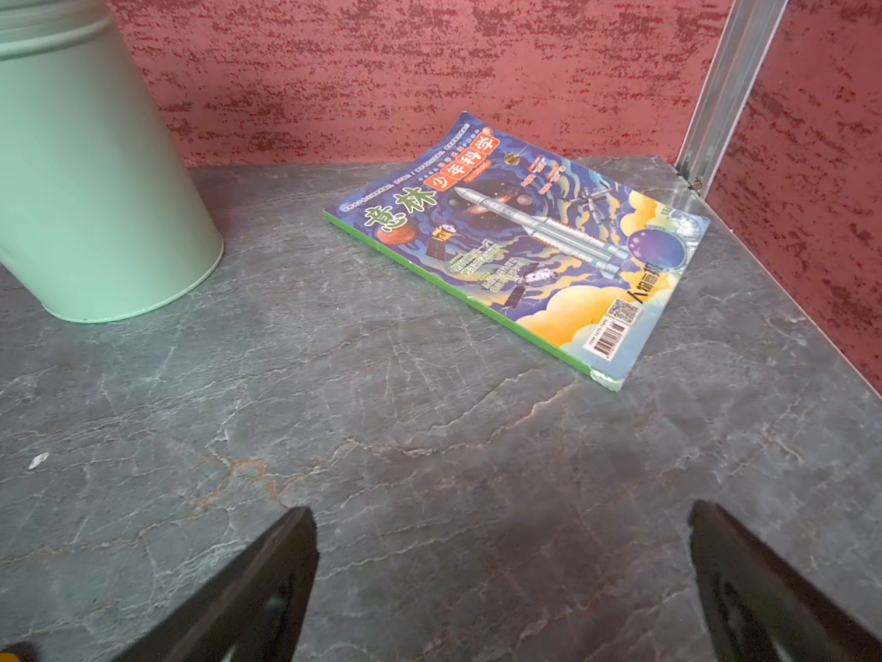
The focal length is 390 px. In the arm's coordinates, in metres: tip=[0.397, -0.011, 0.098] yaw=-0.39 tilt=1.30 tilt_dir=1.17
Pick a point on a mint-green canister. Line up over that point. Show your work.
Mint-green canister: pixel (94, 220)
Where the gripper would land: (493, 620)
Offset right in the picture ~ -0.219 m
Offset up in the picture ~ 0.146 m
Picture right, in the arm's axes = (cos(yaw), sin(yaw)) = (cos(-0.39), sin(-0.39)) = (0.925, -0.380)
Picture up, in the arm's axes = (-sin(yaw), cos(yaw)) = (0.380, 0.925)
Move = offset right * picture right + offset up * picture up = -0.219 * (0.925, -0.380) + 0.146 * (0.380, 0.925) = (-0.147, 0.218) m
Goal = tip + move = (0.397, -0.011) + (-0.147, 0.218) = (0.250, 0.207) m
Distance to move = sqrt((-0.147)**2 + 0.218**2) = 0.263 m
Lined up to begin with (within 0.02 m)? 0.263 >= 0.02, so no
